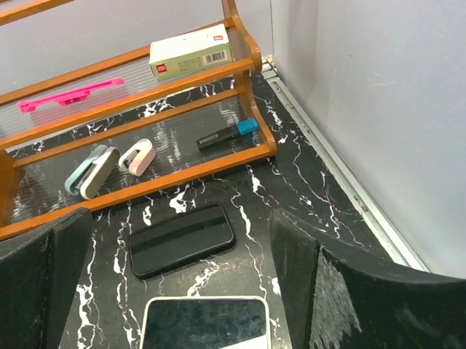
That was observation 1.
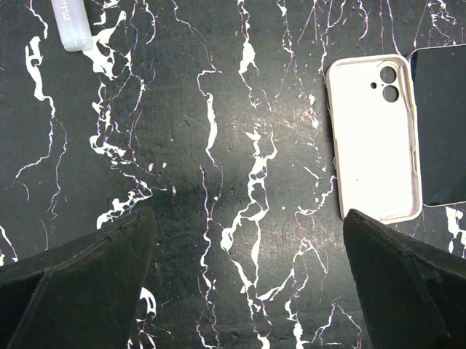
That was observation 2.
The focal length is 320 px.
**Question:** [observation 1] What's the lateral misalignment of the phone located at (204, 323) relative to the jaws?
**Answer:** In the left-right direction, the phone located at (204, 323) is displaced from the claw by 2.0 cm right.

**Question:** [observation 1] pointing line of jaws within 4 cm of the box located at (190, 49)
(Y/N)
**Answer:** N

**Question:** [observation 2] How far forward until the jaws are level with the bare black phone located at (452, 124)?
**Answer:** The gripper's remaining advance to be level with the bare black phone located at (452, 124) is 13.9 cm.

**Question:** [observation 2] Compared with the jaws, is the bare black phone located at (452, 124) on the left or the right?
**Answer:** Relative to the end effector, the bare black phone located at (452, 124) falls on the right.

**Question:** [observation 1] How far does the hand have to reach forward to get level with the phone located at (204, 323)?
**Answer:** The approach-axis offset between the TCP and the phone located at (204, 323) is 2.4 cm.

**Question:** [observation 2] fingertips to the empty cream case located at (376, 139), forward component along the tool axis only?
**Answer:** The along-axis distance from the fingertips to the empty cream case located at (376, 139) works out to 12.9 cm.

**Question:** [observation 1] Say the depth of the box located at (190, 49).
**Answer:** Measured from the camera, the box located at (190, 49) is 42.4 cm away.

